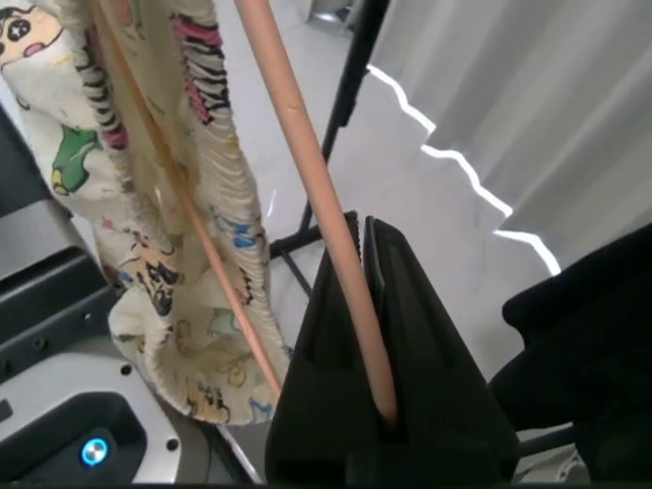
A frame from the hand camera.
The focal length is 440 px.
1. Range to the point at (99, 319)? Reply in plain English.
The z-distance from the camera to the point at (99, 319) is 33.2 cm.
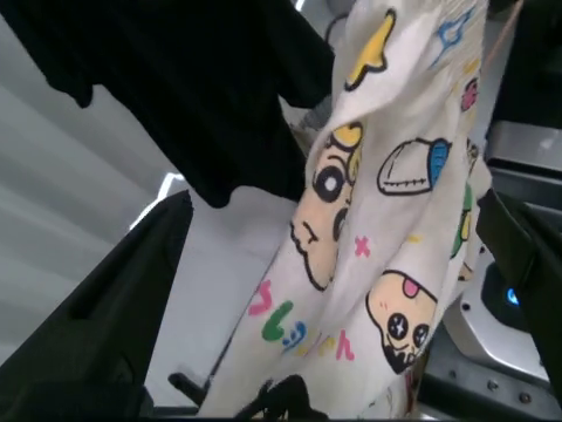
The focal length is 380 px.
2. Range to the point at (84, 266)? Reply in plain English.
The z-distance from the camera to the point at (84, 266) is 149.1 cm.
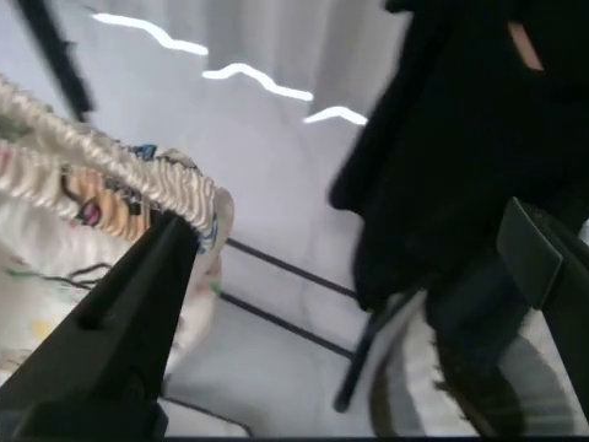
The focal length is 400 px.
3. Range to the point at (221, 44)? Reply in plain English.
The z-distance from the camera to the point at (221, 44) is 146.0 cm.
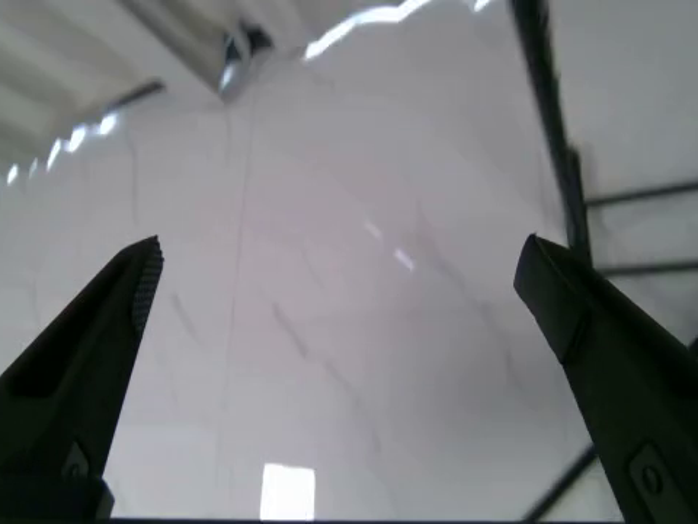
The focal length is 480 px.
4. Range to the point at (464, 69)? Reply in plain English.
The z-distance from the camera to the point at (464, 69) is 122.3 cm.
